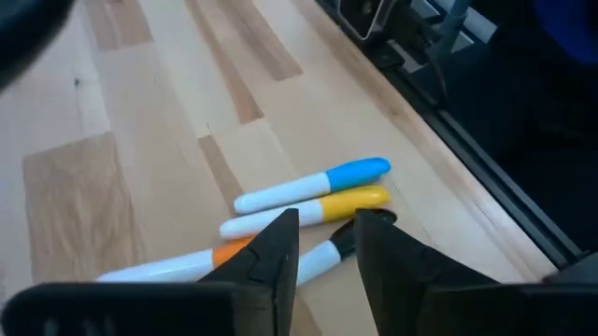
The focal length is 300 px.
fingertip plane to the black-capped marker located at <341, 245> = 28 mm
left-right and up-down from the tool axis to the black-capped marker located at <341, 245> = Right: 9 mm, down: 28 mm
